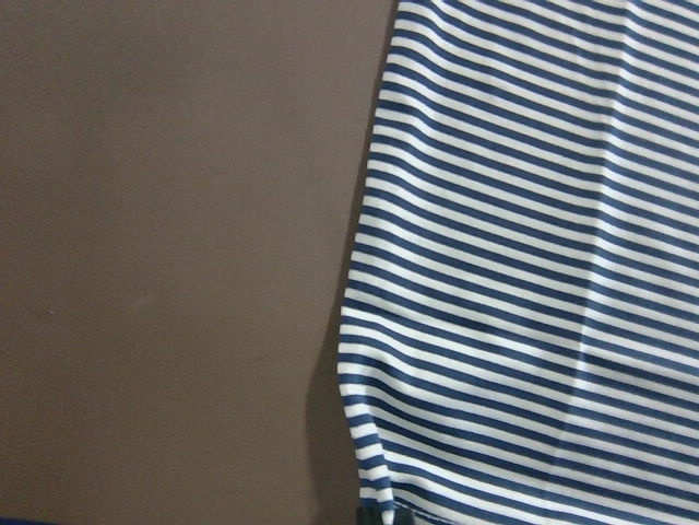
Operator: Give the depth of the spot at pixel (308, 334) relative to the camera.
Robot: About 17.3 cm
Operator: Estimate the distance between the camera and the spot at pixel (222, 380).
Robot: About 17.0 cm
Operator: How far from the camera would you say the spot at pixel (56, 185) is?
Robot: About 16.8 cm
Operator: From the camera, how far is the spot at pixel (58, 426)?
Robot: About 16.4 cm
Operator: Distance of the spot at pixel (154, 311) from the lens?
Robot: About 16.9 cm
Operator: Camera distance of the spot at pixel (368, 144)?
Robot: About 17.9 cm
